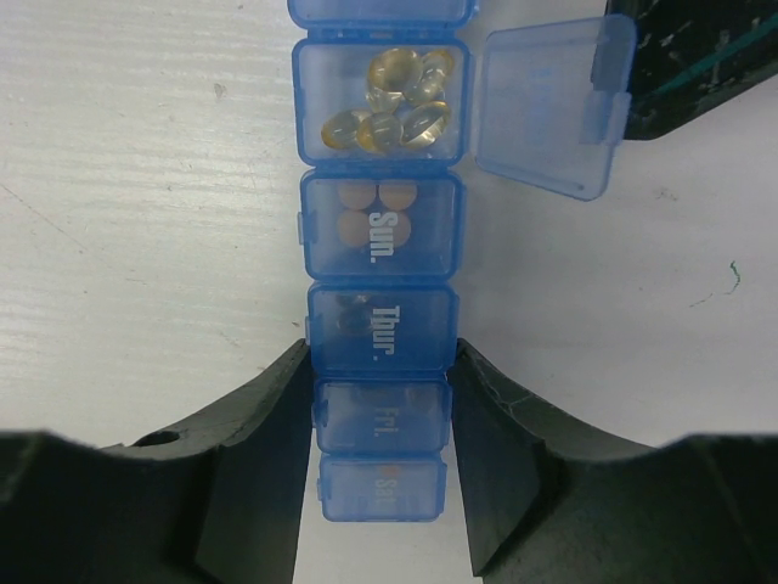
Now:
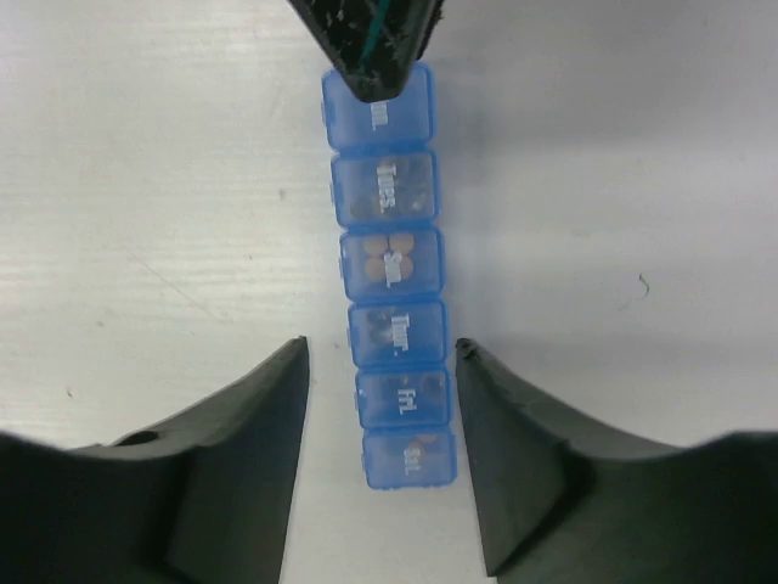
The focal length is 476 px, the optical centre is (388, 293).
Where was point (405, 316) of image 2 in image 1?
[394, 308]
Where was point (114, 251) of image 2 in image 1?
out of view
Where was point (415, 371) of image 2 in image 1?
[401, 383]
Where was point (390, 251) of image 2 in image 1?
[380, 205]
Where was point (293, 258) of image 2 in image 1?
[233, 196]
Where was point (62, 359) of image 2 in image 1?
out of view
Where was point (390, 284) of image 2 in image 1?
[376, 258]
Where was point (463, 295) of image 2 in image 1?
[481, 273]
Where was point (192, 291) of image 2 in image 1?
[81, 231]
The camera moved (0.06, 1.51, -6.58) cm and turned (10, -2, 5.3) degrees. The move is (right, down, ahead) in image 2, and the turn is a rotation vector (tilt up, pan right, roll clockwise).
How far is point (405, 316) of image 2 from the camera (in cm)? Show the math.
Match in image 1: (394, 308)
Lens distortion: small
Without the rotation = (394, 308) rotated by (-10, 2, -5.3) degrees = (416, 391)
Disparity in y = 391 - 316 = 75 px
Pixels from centre = 391 - 293 = 98 px
Depth = (focal length * move down - pixels from centre * move ahead) / disparity = (476 * 1.51 - 98 * (-6.58)) / 75 = (718.76 - (-644.84)) / 75 = 1363.6 / 75 = 18.2 cm
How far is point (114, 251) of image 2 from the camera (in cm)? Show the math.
Match in image 1: out of view, so can't triangulate
Estimated depth ~ 20.2 cm
